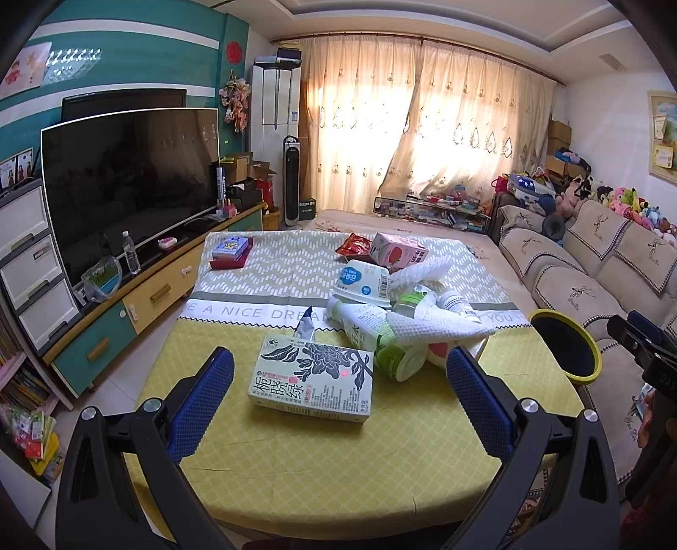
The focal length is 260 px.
direct distance the green-and-white bottle at (372,339)–the pink milk carton at (397,254) = 0.220m
the upturned yogurt tub at (362,282) z distance from camera = 0.347m
the green-and-white bottle at (372,339) camera range = 0.281m
farther object (the white towel at (439,325) | the pink milk carton at (397,254)) = the pink milk carton
measured depth of the worktop at (381,457) = 0.200m
viewer distance to the tissue box at (315,383) = 0.234m
